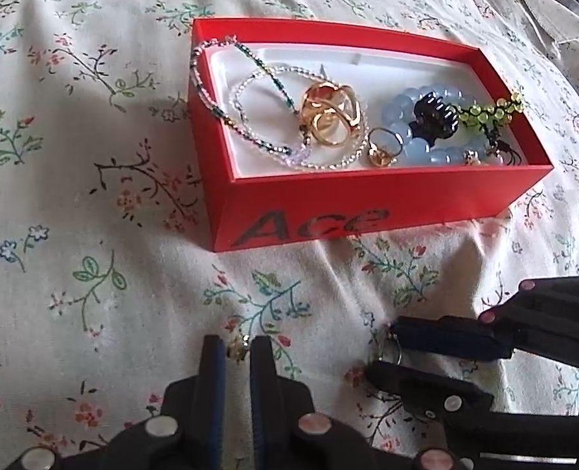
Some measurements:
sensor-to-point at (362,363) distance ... 6.6 in
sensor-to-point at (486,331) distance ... 6.1 in
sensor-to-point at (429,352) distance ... 6.9 in
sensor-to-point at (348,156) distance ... 6.6 in
